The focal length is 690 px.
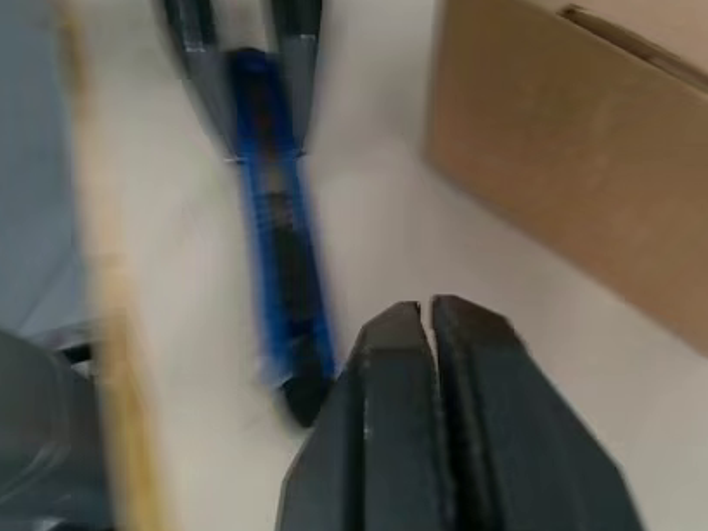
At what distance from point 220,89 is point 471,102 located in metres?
0.067

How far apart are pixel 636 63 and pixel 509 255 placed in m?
0.070

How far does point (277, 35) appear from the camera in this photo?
0.187 m

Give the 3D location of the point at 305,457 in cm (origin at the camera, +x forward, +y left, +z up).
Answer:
(6.6, 0.5, -1.8)

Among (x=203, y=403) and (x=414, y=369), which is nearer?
(x=414, y=369)

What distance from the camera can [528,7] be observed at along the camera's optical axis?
137 millimetres

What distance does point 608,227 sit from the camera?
0.163m

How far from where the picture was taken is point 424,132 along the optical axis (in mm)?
196

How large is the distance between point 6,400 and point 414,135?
9.45 inches

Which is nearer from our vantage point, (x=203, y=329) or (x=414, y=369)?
(x=414, y=369)

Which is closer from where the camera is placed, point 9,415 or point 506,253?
point 506,253

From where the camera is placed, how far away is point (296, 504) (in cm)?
6.2

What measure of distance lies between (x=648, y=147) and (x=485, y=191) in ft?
0.182

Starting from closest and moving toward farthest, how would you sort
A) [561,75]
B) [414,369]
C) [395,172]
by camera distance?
[414,369] → [561,75] → [395,172]

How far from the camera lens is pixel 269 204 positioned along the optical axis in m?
0.177

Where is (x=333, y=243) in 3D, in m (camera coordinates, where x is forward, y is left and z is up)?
(0.192, 0.006, 0.006)

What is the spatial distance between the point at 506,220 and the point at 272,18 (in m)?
0.085

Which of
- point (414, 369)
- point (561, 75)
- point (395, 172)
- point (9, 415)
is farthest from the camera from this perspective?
point (9, 415)

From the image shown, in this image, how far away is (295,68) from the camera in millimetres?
186

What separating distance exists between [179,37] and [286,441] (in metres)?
0.105

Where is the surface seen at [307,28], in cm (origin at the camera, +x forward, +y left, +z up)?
(18.4, 1.2, 6.3)

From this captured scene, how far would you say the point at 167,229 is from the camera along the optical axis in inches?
7.69

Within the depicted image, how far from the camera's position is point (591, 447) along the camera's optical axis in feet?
0.208
